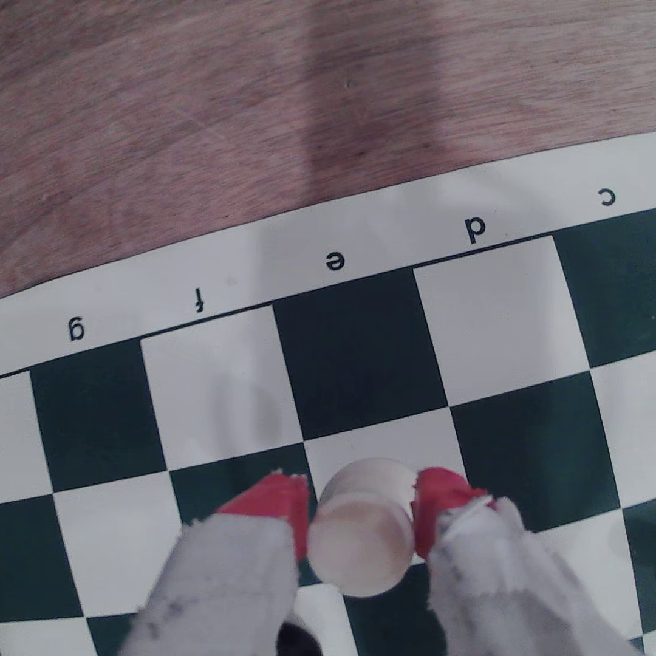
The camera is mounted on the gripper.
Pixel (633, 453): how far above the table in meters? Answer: 0.000 m
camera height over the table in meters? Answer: 0.192 m
